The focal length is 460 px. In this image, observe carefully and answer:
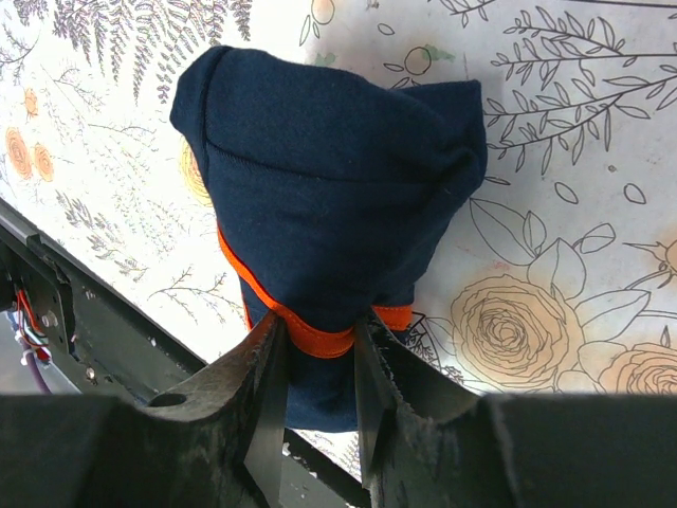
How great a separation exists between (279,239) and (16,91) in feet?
0.979

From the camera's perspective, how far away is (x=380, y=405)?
0.079 m

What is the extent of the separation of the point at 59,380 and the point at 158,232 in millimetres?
273

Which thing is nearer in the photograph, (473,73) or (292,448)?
(473,73)

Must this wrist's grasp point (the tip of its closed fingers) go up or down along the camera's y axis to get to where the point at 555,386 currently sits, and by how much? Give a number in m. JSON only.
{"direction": "down", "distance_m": 0.021}

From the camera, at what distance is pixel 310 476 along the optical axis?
232 millimetres

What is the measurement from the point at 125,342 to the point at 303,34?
0.819 feet

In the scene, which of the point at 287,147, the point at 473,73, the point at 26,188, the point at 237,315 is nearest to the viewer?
the point at 287,147

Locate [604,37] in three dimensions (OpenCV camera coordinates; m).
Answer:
(0.063, -0.051, 0.110)

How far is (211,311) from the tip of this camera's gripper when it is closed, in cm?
11.2

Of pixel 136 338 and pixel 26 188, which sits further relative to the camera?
pixel 26 188

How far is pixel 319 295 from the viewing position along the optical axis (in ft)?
0.397

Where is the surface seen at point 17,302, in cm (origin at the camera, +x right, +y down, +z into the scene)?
(-28.0, 4.2, 38.5)

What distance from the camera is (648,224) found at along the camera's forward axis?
0.381 ft

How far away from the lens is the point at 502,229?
5.42 inches

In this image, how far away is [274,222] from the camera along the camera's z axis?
0.112 metres

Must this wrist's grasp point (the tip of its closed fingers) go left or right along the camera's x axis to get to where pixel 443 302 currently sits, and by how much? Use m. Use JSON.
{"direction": "right", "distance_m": 0.041}

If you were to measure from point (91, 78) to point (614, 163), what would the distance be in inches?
9.87

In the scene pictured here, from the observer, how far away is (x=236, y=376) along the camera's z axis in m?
0.086

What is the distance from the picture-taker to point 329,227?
11.0 cm

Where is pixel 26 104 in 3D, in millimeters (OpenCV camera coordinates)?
(-209, -101, 298)

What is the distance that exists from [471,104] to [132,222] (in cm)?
21.4

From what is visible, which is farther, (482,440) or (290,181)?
(290,181)

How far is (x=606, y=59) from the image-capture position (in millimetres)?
111

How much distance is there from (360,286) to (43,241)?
332mm

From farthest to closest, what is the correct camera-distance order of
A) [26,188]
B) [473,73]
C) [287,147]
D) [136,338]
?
1. [26,188]
2. [136,338]
3. [473,73]
4. [287,147]

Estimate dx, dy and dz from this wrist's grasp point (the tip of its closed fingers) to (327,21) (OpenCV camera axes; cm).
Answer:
(0.2, -9.7, 0.2)
